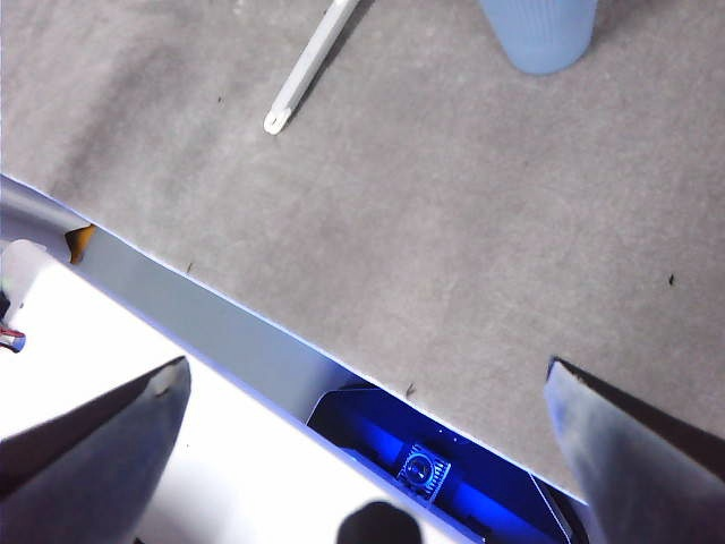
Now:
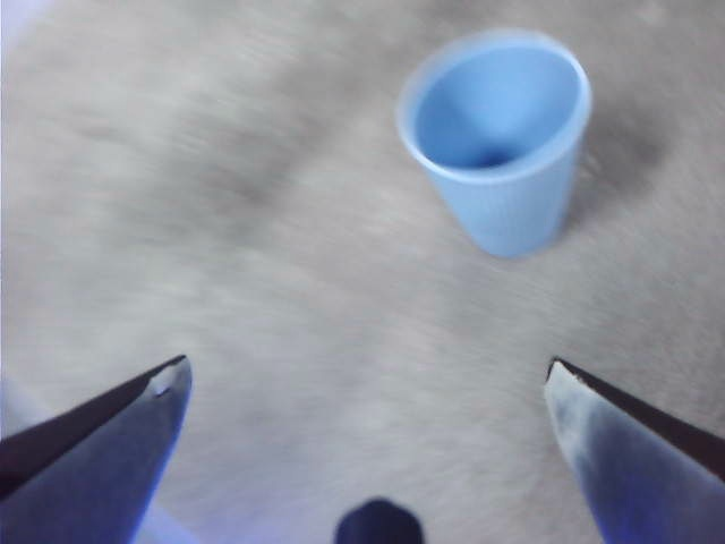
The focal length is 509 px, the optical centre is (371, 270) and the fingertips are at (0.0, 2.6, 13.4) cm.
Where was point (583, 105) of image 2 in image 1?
out of view
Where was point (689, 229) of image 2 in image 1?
[712, 31]
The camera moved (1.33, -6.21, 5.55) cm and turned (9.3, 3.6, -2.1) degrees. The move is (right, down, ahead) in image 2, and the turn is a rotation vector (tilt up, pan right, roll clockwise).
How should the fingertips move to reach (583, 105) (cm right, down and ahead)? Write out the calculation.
Same point in image 1: out of view, so can't triangulate
Depth ~ 21.6 cm
Right of the camera = (x - centre x) * depth / focal length = (583 - 371) * 21.6 / 509 = 9.0 cm
Down from the camera = (y - centre y) * depth / focal length = (105 - 270) * 21.6 / 509 = -7.0 cm
Offset = (right, down, depth) - fingertips = (9.0, -7.0, 21.6) - (0.0, 2.6, 13.4) = (9.0, -9.6, 8.2) cm
Between the fingers? no
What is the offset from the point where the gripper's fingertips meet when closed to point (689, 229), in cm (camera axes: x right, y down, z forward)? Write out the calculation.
Same point in image 1: (712, 31)
Lens distortion: small
Corrected for the turn = (712, 31) rotated by (-9.3, -3.6, 2.1) degrees = (656, 143)
Parallax in y = 143 - 229 = -86 px
Pixels from centre = 143 - 270 = -127 px
Depth = (focal length * move down - pixels from centre * move ahead) / parallax = (509 * (-6.21) - (-127) * 5.55) / (-86) = (-3160.89 - (-704.85)) / (-86) = -2456.04 / (-86) = 28.6 cm
Right of the camera ~ 17.7 cm
Down from the camera ~ -2.3 cm
Offset = (right, down, depth) - fingertips = (17.7, -2.3, 28.6) - (0.0, 2.6, 13.4) = (17.7, -4.9, 15.2) cm
Between the fingers? no
